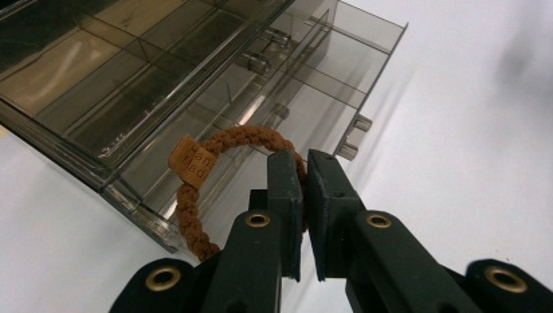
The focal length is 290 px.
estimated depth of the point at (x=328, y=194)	7.8 centimeters
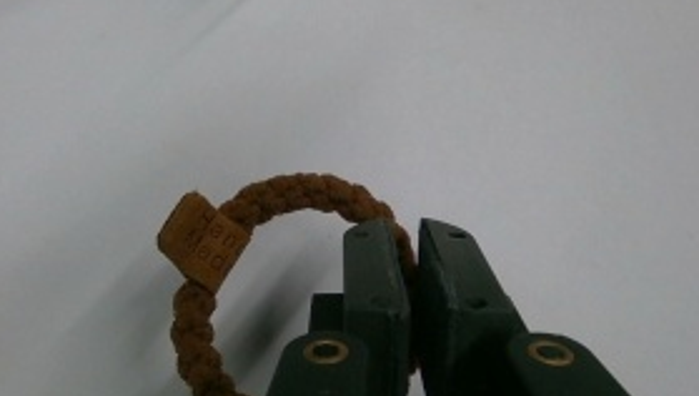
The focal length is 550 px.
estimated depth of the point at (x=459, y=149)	17.4 centimeters
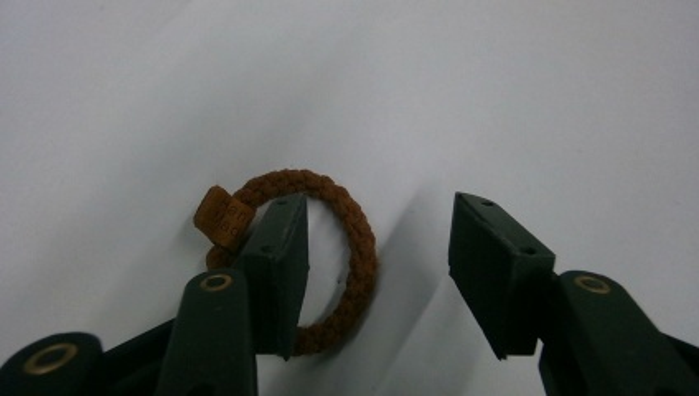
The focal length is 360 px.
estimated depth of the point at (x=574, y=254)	13.0 centimeters
